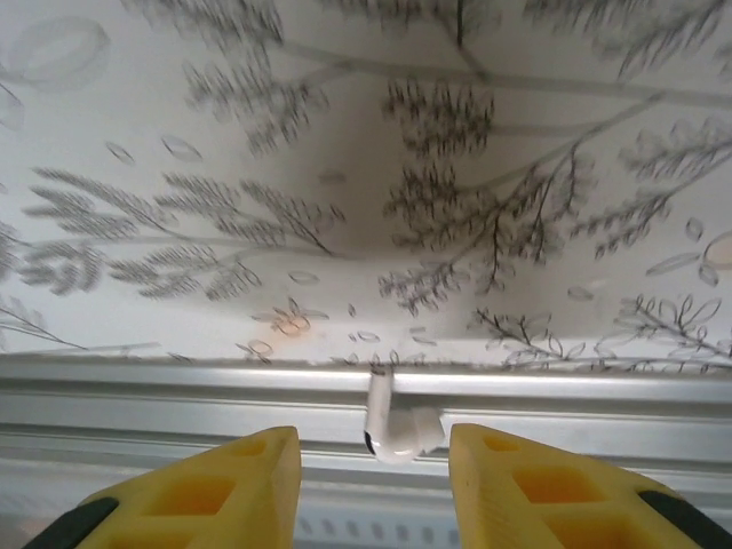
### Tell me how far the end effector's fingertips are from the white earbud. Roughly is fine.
My estimate: 33 millimetres.

